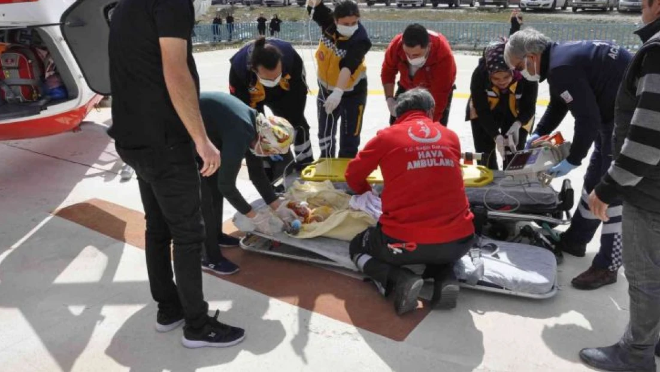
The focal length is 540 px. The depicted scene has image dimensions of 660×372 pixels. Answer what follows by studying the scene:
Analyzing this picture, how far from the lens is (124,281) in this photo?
3.45m

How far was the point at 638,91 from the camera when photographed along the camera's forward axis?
2.13 meters

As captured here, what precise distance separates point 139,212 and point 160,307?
5.83ft

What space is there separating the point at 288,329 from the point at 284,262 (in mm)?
734

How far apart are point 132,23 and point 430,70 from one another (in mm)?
2700

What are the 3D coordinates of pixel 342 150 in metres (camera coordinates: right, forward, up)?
(0.11, 5.08, 0.33)

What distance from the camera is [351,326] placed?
115 inches

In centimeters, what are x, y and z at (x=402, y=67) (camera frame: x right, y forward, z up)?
(60, 453, 98)

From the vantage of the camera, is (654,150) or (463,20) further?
(463,20)

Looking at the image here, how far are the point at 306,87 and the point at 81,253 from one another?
220 cm

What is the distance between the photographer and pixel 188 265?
2655mm

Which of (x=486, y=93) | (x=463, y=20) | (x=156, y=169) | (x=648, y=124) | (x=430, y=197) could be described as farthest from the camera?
(x=463, y=20)

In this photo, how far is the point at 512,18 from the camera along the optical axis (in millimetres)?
10044

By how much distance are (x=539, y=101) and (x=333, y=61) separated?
4.67 m

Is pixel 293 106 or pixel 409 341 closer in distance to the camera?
pixel 409 341

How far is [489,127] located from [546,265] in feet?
4.67

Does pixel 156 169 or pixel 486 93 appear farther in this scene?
pixel 486 93

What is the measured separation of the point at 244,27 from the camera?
18.2 metres

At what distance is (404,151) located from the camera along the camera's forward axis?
293 centimetres

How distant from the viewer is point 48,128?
16.7 ft

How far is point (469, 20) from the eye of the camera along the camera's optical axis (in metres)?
20.9

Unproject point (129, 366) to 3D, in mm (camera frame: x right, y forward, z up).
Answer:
(-979, 2655, -881)

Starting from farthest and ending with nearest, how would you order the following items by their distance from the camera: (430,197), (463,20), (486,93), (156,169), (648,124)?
1. (463,20)
2. (486,93)
3. (430,197)
4. (156,169)
5. (648,124)
